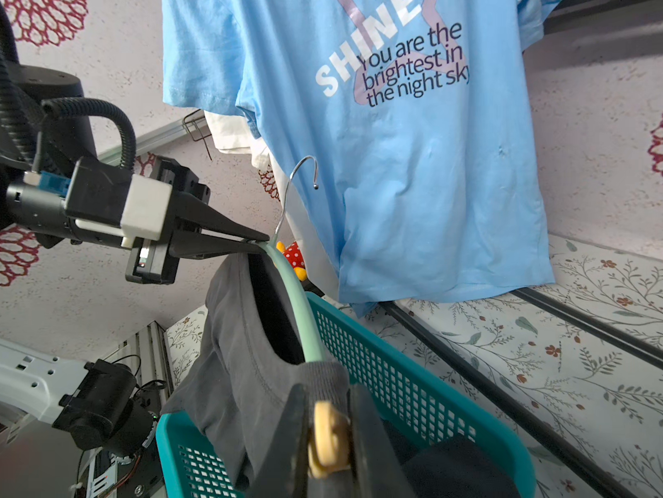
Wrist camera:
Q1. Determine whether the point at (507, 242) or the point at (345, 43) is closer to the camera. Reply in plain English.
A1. The point at (345, 43) is nearer.

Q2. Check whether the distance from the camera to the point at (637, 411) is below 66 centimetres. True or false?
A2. true

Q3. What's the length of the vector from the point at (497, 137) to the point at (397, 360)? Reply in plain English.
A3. Somewhere around 29.1 centimetres.

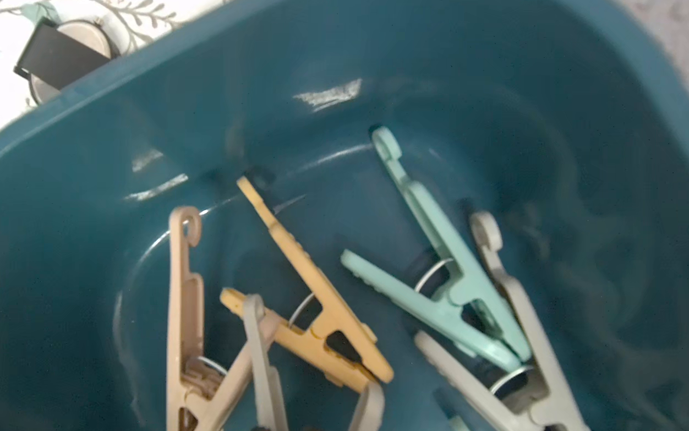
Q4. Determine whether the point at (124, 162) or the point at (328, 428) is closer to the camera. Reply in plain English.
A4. The point at (124, 162) is nearer.

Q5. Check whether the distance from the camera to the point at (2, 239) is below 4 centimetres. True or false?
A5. false

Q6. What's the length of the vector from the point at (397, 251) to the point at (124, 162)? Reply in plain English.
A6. Somewhere around 8.7 centimetres.

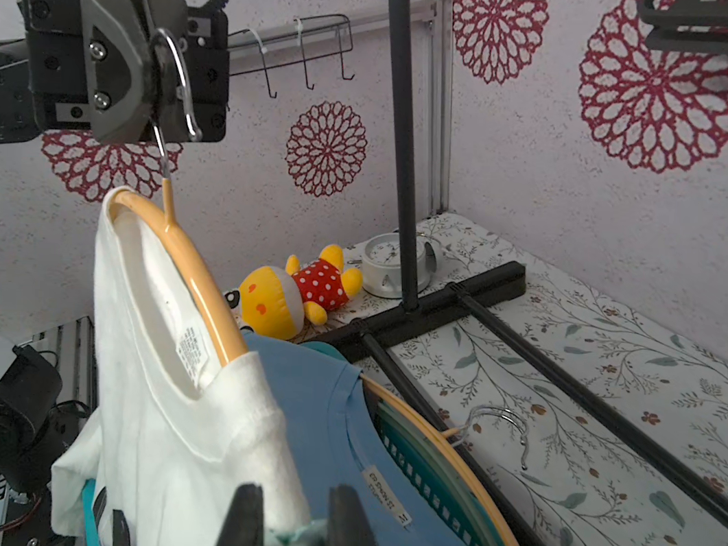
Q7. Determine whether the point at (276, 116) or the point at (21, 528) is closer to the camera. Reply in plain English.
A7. The point at (21, 528) is nearer.

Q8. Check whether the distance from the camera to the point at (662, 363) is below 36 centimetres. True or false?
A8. false

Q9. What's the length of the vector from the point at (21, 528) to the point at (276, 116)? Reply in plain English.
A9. Somewhere around 64.1 centimetres.

